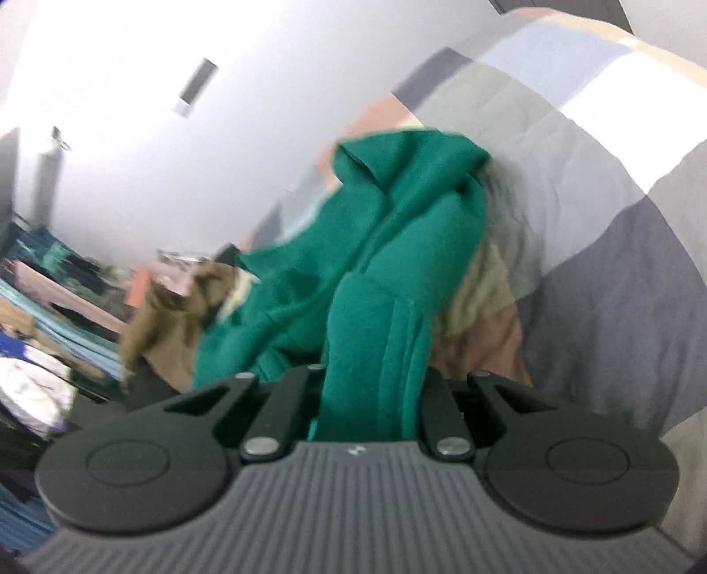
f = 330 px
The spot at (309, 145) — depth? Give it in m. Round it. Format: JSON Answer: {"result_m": 1.8}
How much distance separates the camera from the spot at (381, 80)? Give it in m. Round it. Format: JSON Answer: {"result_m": 1.5}
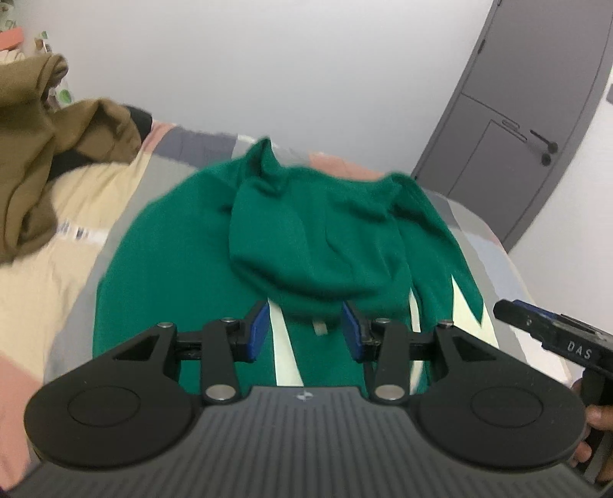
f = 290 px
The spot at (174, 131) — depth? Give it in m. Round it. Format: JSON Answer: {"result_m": 0.6}
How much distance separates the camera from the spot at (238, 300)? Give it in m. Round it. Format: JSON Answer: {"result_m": 0.3}
